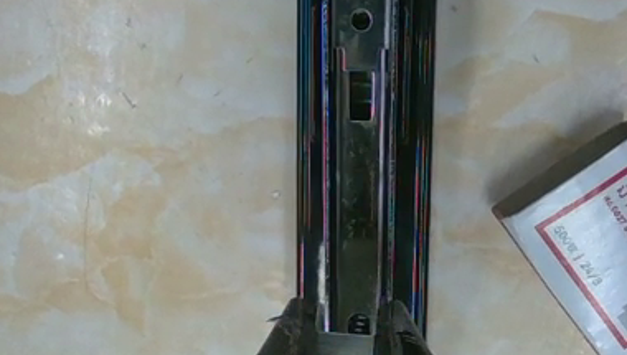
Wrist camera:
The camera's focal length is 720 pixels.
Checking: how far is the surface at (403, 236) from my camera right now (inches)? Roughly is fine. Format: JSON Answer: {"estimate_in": 6}
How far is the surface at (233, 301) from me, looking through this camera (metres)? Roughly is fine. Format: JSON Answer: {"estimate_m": 0.20}
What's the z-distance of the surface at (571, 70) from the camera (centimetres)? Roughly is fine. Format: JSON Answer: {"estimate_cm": 17}
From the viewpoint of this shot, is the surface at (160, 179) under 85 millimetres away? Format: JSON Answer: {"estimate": false}
